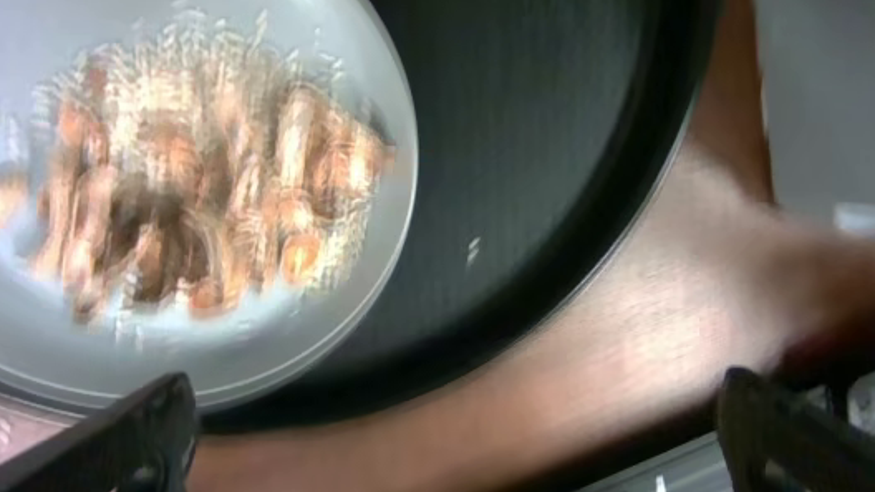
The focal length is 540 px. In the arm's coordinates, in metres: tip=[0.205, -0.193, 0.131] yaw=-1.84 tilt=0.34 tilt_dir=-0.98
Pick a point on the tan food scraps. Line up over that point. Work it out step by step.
Tan food scraps: pixel (179, 194)
Spot straight below the gripper: (387, 225)
Gap right in the picture ~ -0.076 m
Gap up in the picture ~ 0.019 m
Picture right, in the arm's axes = (cos(yaw), sin(yaw)) = (cos(-1.84), sin(-1.84)) = (-0.266, -0.964)
Picture up, in the arm's axes = (-sin(yaw), cos(yaw)) = (0.964, -0.266)
Move = gap right * picture right + gap up * picture up = -0.076 * (-0.266, -0.964) + 0.019 * (0.964, -0.266) = (0.039, 0.068) m
Goal = tip + move = (0.205, -0.193) + (0.039, 0.068) = (0.244, -0.125) m
Distance to move = sqrt(0.039**2 + 0.068**2) = 0.078 m
Lined up to begin with (within 0.02 m)? 0.078 >= 0.02, so no
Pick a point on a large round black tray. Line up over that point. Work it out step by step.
Large round black tray: pixel (575, 93)
Spot straight below the gripper: (387, 225)
Gap right in the picture ~ 0.083 m
Gap up in the picture ~ 0.055 m
Picture right, in the arm's axes = (cos(yaw), sin(yaw)) = (cos(-1.84), sin(-1.84)) = (-0.266, -0.964)
Picture up, in the arm's axes = (-sin(yaw), cos(yaw)) = (0.964, -0.266)
Move = gap right * picture right + gap up * picture up = 0.083 * (-0.266, -0.964) + 0.055 * (0.964, -0.266) = (0.031, -0.095) m
Goal = tip + move = (0.205, -0.193) + (0.031, -0.095) = (0.236, -0.288) m
Distance to move = sqrt(0.031**2 + (-0.095)**2) = 0.100 m
Lined up to begin with (within 0.02 m)? 0.100 >= 0.02, so no
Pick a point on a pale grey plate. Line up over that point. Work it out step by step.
Pale grey plate: pixel (365, 68)
Spot straight below the gripper: (387, 225)
Gap right in the picture ~ -0.007 m
Gap up in the picture ~ 0.064 m
Picture right, in the arm's axes = (cos(yaw), sin(yaw)) = (cos(-1.84), sin(-1.84)) = (-0.266, -0.964)
Picture up, in the arm's axes = (-sin(yaw), cos(yaw)) = (0.964, -0.266)
Move = gap right * picture right + gap up * picture up = -0.007 * (-0.266, -0.964) + 0.064 * (0.964, -0.266) = (0.064, -0.010) m
Goal = tip + move = (0.205, -0.193) + (0.064, -0.010) = (0.269, -0.203) m
Distance to move = sqrt(0.064**2 + (-0.010)**2) = 0.065 m
Lined up to begin with (within 0.02 m)? 0.065 >= 0.02, so no
